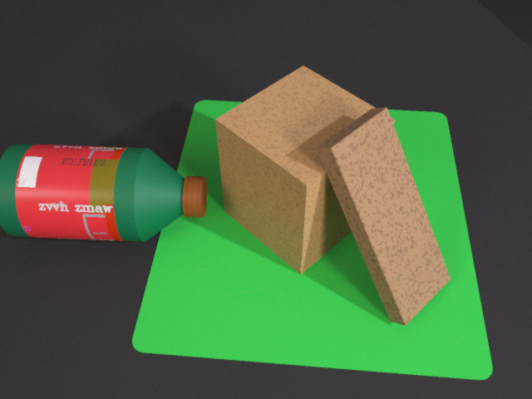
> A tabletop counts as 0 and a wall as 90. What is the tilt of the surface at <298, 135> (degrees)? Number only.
0
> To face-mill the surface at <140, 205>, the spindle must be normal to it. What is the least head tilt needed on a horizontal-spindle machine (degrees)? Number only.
27
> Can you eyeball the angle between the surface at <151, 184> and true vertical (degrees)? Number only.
46
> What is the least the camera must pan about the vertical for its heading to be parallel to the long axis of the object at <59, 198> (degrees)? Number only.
86
